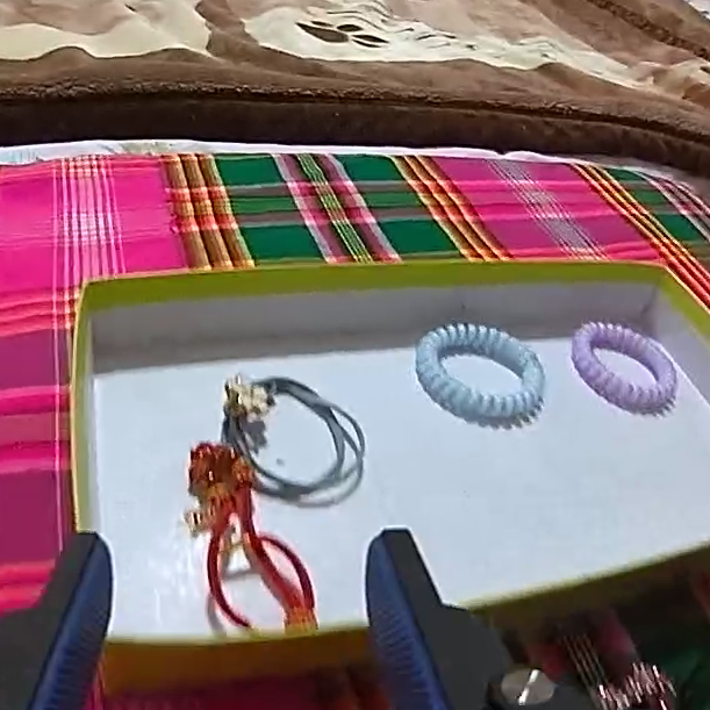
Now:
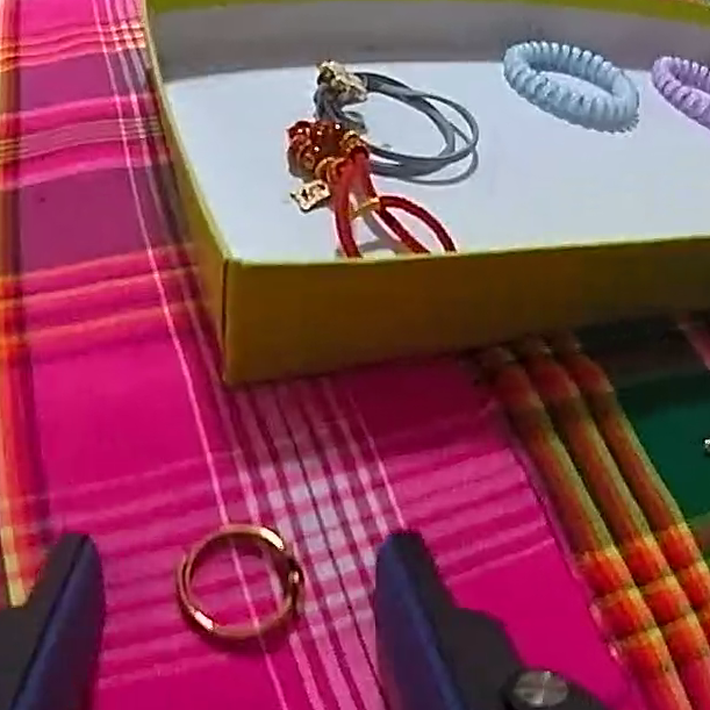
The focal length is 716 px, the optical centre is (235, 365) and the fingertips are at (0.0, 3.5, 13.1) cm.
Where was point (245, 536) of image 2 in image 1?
out of view
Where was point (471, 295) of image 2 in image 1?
[312, 649]
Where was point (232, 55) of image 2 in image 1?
[161, 348]
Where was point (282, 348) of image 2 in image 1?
[147, 680]
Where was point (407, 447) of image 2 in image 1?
out of view
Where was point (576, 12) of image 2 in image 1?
[504, 288]
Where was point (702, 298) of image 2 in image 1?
[551, 613]
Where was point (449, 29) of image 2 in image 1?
[372, 316]
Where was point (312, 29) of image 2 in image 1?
[237, 323]
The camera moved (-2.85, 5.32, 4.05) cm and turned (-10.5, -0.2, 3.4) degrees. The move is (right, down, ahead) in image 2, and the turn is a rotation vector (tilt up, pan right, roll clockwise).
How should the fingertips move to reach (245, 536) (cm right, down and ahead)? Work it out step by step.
Match in image 1: out of view, so can't triangulate
Depth ~ 13.0 cm
Right of the camera = (x - centre x) * depth / focal length = (245 - 235) * 13.0 / 716 = 0.2 cm
Down from the camera = (y - centre y) * depth / focal length = (536 - 365) * 13.0 / 716 = 3.1 cm
From the fingertips = (right, down, depth) - fingertips = (0.2, 3.1, 13.0) - (0.0, 3.5, 13.1) = (0.2, -0.4, -0.1) cm
Between the fingers? yes
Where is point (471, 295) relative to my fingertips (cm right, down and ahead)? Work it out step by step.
Match in image 1: (312, 649)
Lens distortion: too large to triangulate
Depth ~ 14.0 cm
Right of the camera ~ 4.8 cm
Down from the camera ~ -1.4 cm
From the fingertips = (right, down, depth) - fingertips = (4.8, -1.4, 14.0) - (0.0, 3.5, 13.1) = (4.8, -4.9, 0.9) cm
Between the fingers? no
